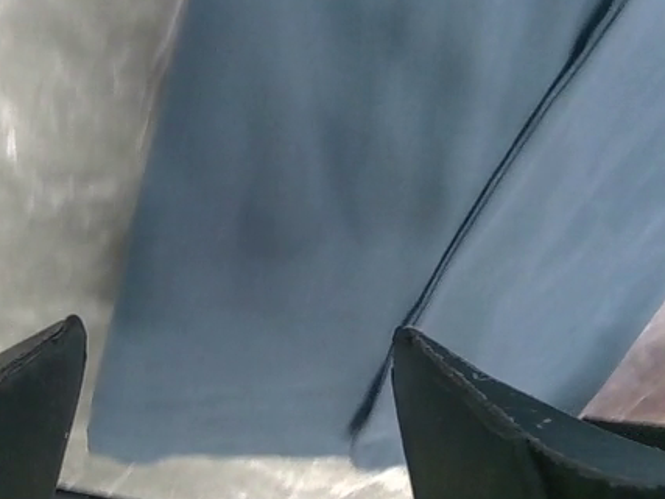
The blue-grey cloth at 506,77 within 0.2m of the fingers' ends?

Yes

